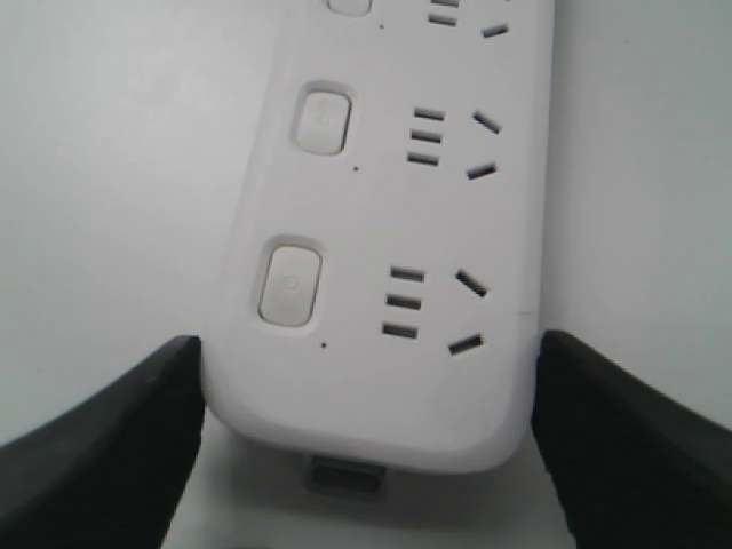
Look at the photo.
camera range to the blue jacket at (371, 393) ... Not found
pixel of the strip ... (378, 229)
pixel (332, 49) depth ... 14cm
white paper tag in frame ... 0
